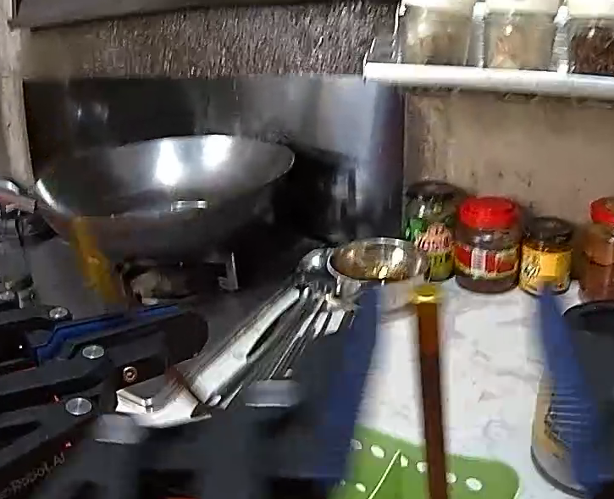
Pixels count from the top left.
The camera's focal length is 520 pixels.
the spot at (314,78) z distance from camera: 28.0 inches
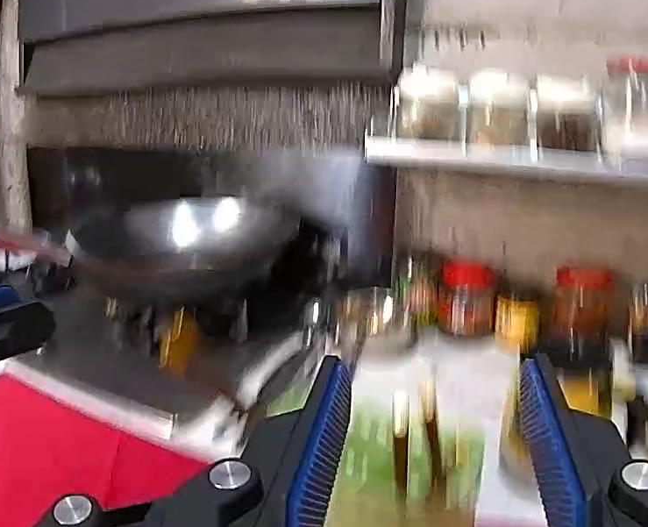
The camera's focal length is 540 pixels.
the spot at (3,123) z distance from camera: 47.1 inches
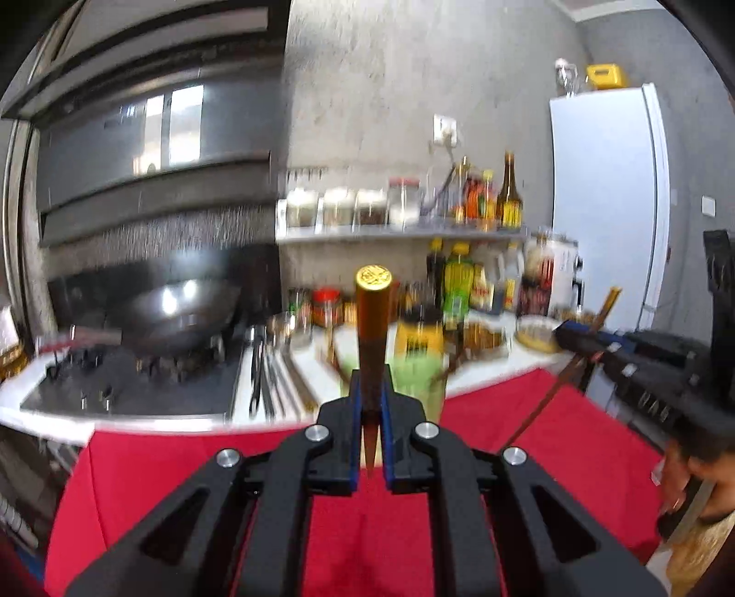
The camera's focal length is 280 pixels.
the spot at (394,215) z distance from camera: 28.4 inches
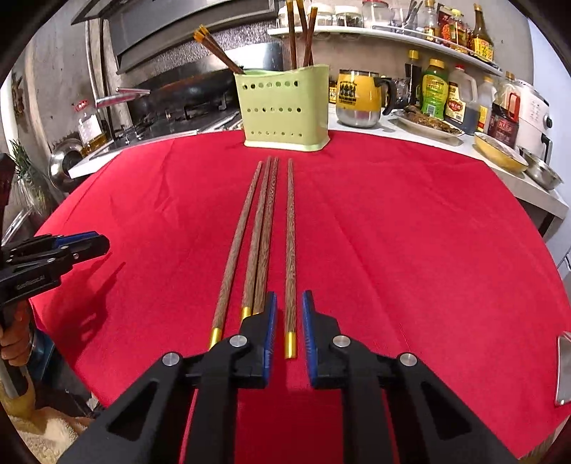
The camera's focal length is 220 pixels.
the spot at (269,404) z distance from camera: 3.8 inches
